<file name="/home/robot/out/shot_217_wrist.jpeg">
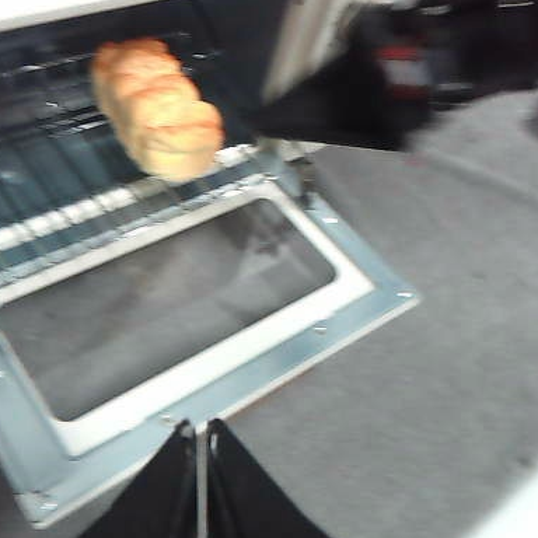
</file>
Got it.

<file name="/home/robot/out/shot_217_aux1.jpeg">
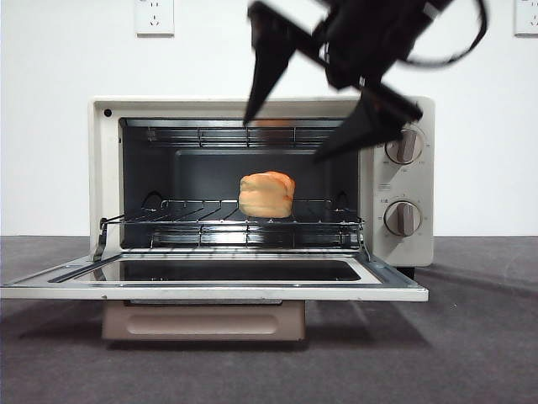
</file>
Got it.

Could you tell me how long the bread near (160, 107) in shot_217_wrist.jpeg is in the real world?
0.117 metres

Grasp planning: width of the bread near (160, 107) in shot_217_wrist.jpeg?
0.062 metres

